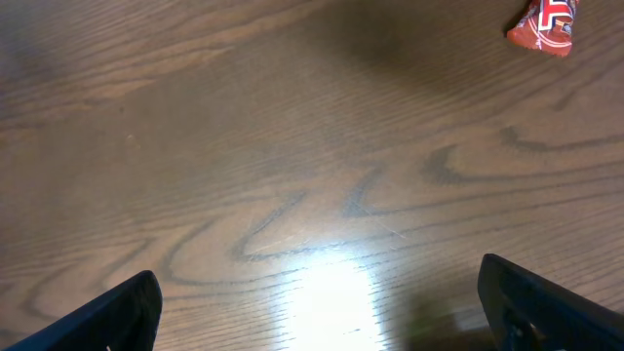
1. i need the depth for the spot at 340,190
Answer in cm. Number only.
34.0
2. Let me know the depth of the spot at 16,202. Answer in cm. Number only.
41.6
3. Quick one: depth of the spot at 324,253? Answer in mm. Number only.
343
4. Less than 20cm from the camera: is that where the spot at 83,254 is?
No.
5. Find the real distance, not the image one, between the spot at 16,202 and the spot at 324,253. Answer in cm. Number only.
41.4
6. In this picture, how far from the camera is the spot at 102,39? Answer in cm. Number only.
39.1
